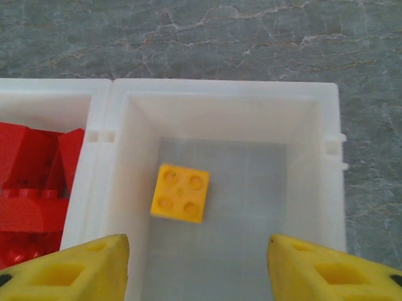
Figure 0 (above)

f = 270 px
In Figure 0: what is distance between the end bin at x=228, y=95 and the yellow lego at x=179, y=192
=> Approx. 6.5 centimeters.
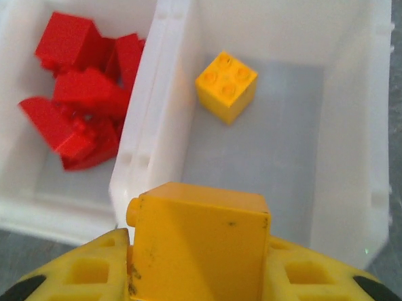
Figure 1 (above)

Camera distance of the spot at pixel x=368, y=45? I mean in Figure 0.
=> Approx. 22.4 centimeters.
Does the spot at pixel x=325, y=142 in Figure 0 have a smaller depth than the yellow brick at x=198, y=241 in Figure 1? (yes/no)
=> No.
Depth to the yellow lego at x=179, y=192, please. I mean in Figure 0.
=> Approx. 16.2 centimeters.
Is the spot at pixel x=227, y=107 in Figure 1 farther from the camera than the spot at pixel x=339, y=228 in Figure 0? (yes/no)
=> Yes.
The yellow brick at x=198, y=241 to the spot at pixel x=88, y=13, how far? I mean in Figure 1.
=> Approx. 20.1 centimeters.
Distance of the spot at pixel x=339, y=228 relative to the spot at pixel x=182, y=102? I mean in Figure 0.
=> Approx. 9.9 centimeters.
